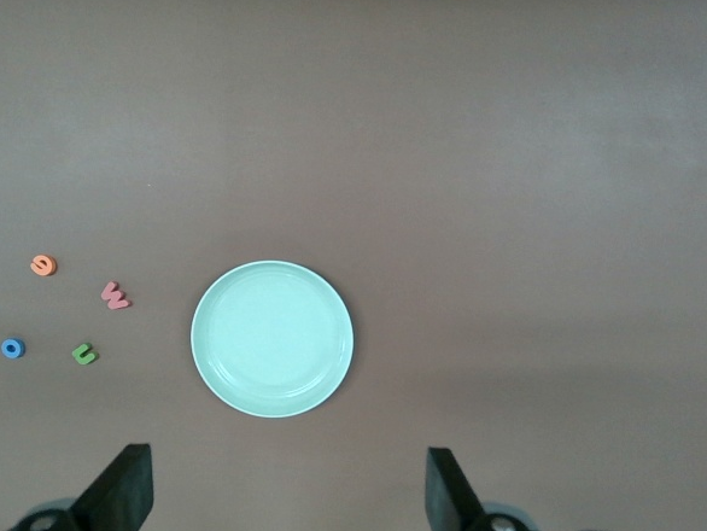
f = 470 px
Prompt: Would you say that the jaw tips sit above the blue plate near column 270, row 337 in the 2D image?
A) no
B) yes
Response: A)

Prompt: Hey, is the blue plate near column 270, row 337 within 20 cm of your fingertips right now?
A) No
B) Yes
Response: A)

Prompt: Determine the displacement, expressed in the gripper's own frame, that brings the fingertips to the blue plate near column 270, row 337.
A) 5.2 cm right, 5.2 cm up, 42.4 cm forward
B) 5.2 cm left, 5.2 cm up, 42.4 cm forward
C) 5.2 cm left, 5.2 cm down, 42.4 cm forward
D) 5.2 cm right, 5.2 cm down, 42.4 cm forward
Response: C)

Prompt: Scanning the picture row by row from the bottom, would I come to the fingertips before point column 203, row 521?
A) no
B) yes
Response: A)

